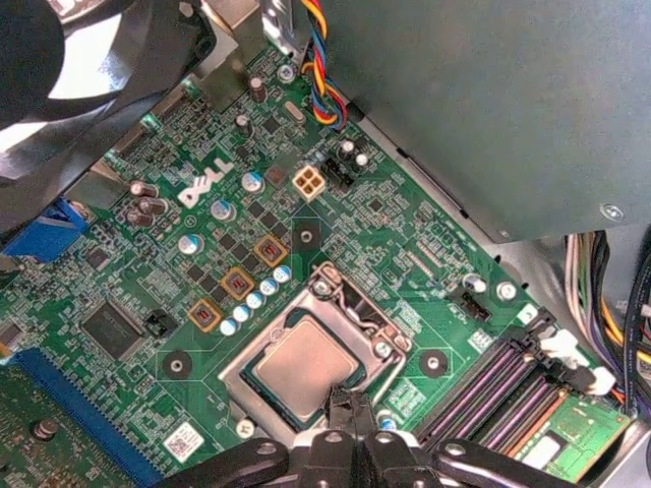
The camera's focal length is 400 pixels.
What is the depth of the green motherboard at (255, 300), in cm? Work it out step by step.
Real span ≈ 16.2 cm
Opposite edges: (123, 434), (393, 161)
Span in pixels = √((393 - 123)² + (434 - 161)²) = 384 px
Distance = focal length × real span / span in pixels = 400 × 16.2 / 384 = 16.9 cm
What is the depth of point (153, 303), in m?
0.168
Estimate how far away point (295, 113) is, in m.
0.172
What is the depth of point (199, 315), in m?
0.161
